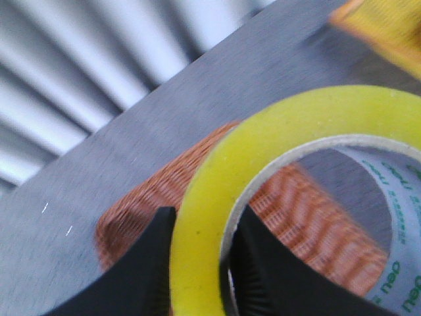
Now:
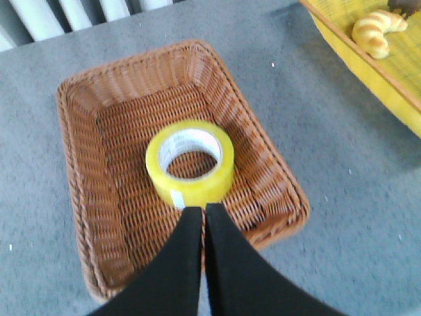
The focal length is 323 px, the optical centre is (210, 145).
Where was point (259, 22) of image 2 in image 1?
[297, 58]
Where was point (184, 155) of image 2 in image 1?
hidden
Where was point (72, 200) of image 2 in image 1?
out of view
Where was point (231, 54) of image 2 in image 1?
hidden
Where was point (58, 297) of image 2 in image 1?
out of view
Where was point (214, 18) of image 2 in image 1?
[241, 70]
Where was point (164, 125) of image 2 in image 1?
hidden
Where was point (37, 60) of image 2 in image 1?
[67, 181]
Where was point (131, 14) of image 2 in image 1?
[149, 92]
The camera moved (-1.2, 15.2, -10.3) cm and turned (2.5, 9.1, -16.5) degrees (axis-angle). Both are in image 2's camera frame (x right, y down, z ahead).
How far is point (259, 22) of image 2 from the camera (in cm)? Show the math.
Match in image 1: (297, 58)
Lens distortion: small
Without the rotation = (297, 58) rotated by (-2.5, -9.1, 16.5) degrees = (262, 95)
Parallax in y = 95 − 22 = 73 px
Pixels from centre = 95 − 145 = -50 px
Depth = (focal length × move down − pixels from centre × move ahead) ÷ parallax = (323 × 15.2 − (-50) × (-10.3)) ÷ 73 = (4909.6 − 515) ÷ 73 = 4394.6 ÷ 73 = 60.2 cm
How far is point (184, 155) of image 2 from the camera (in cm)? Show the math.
Match in image 1: hidden, so can't triangulate
Depth ≈ 45.1 cm
